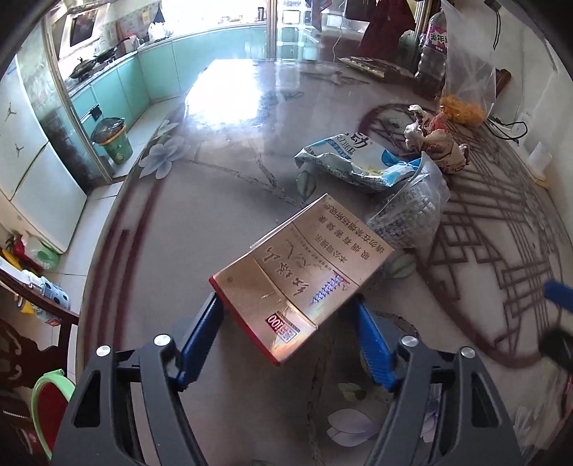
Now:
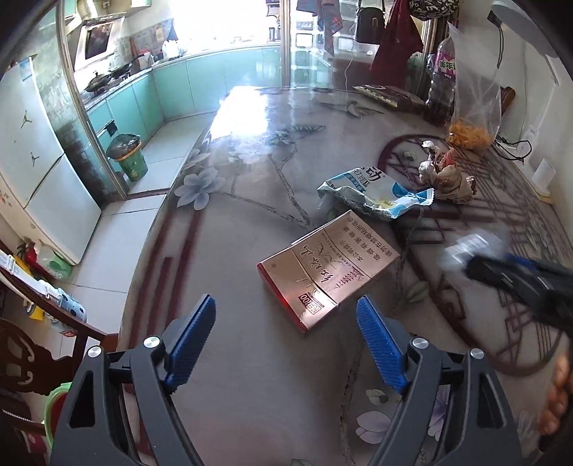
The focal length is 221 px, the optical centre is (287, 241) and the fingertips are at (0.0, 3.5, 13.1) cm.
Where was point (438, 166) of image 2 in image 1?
[426, 130]
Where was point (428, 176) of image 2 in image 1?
[415, 141]
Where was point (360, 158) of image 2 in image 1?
[341, 124]
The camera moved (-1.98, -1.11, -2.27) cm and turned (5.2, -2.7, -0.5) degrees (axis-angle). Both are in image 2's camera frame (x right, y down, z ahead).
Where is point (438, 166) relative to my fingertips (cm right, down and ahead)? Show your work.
Same point in image 1: (426, 130)
Lens distortion: too large to triangulate
Estimated depth ≈ 19.2 cm
Right of the camera ≈ 16.9 cm
Down from the camera ≈ -8.3 cm
Offset = (right, down, depth) - fingertips = (16.9, -8.3, 19.2) - (0.0, 3.5, 13.1) = (16.9, -11.8, 6.1) cm
Would closing now pinch that exact spot? no
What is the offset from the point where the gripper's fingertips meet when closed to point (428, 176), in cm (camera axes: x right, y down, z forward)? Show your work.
Same point in image 1: (415, 141)
Lens distortion: too large to triangulate
Estimated depth ≈ 20.1 cm
Right of the camera ≈ 15.7 cm
Down from the camera ≈ -7.2 cm
Offset = (right, down, depth) - fingertips = (15.7, -7.2, 20.1) - (0.0, 3.5, 13.1) = (15.7, -10.7, 7.0) cm
Would closing now pinch that exact spot? no
